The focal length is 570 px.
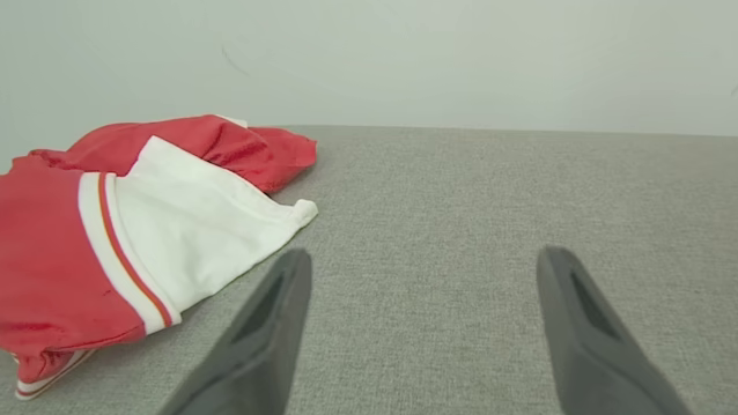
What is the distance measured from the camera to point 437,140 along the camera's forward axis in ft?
1.57

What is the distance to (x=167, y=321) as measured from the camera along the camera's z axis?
0.28 meters

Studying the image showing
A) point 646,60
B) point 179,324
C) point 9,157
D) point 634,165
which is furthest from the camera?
point 9,157

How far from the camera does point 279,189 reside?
1.348ft

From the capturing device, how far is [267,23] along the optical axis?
2.233ft

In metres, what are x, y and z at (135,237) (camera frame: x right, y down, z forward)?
(-0.123, 0.017, 0.311)

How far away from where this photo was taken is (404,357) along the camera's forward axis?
25.6cm

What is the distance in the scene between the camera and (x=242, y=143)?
417 millimetres

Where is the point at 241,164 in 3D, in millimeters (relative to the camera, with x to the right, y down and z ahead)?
(-88, -29, 411)

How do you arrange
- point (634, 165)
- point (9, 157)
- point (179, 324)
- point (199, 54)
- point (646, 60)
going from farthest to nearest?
point (9, 157)
point (199, 54)
point (646, 60)
point (634, 165)
point (179, 324)

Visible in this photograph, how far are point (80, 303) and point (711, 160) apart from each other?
42.6 cm

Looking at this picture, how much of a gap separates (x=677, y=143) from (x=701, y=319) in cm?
24.0

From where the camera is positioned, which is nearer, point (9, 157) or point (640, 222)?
point (640, 222)

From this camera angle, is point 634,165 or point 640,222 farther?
point 634,165

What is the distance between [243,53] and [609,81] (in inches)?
16.91

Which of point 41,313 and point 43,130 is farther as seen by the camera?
point 43,130

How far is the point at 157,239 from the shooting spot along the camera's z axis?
12.30 inches

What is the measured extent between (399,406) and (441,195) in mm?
176

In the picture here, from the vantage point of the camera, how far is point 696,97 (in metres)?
0.62

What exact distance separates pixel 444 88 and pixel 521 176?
0.30 m

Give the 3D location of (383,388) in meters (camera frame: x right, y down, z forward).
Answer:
(0.007, 0.080, 0.243)

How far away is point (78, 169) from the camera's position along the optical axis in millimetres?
395

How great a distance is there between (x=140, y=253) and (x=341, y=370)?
0.418 ft
